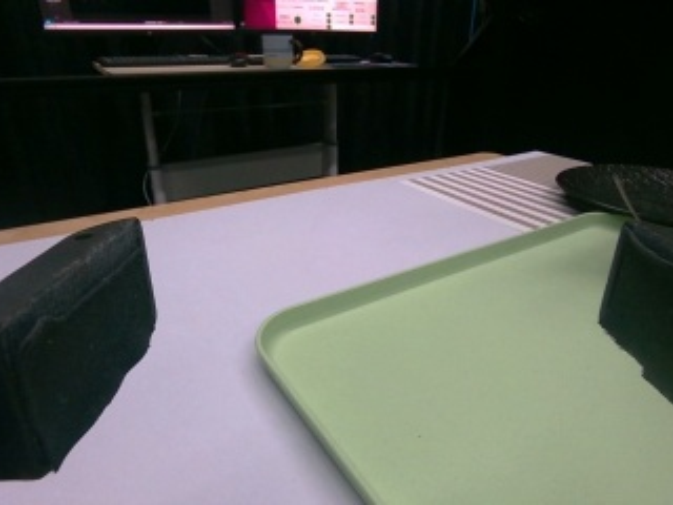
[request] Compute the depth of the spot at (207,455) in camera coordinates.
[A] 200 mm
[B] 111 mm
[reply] [A] 200 mm
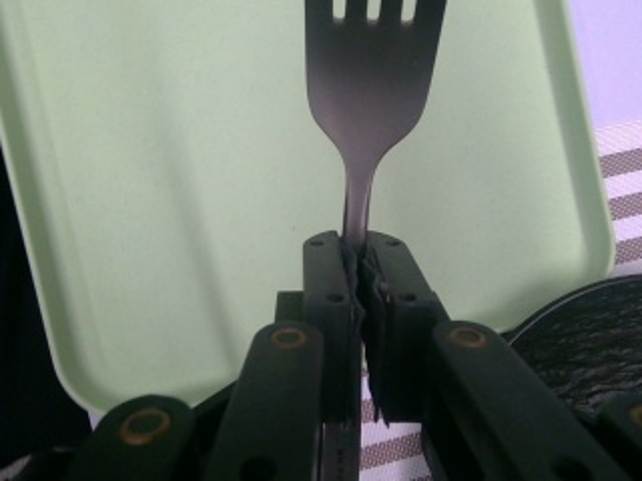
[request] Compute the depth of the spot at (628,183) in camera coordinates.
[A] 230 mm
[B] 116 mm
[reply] [A] 230 mm
